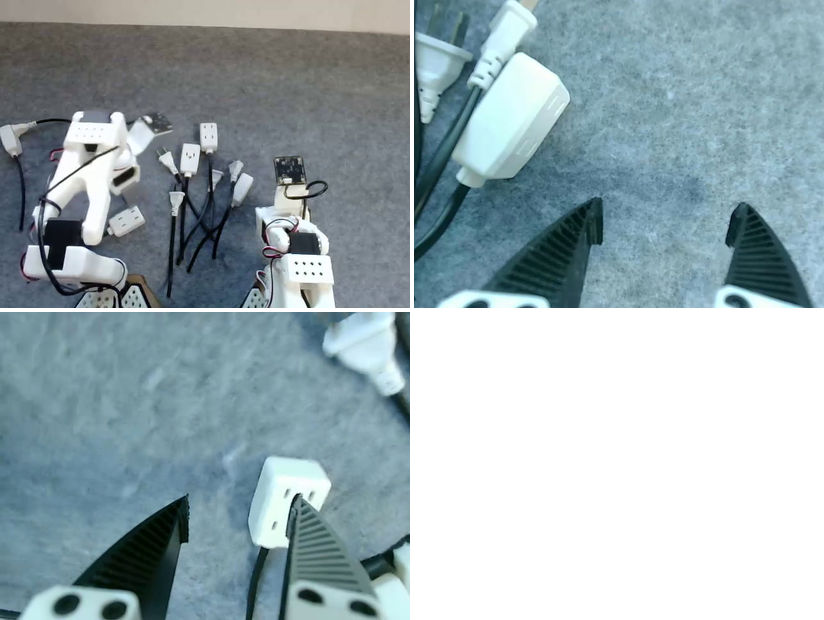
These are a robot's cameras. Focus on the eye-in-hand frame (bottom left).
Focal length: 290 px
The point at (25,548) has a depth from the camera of 6.7 inches.
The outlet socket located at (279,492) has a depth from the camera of 5.6 inches.
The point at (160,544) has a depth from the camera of 4.0 inches.
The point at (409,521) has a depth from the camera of 7.5 inches.
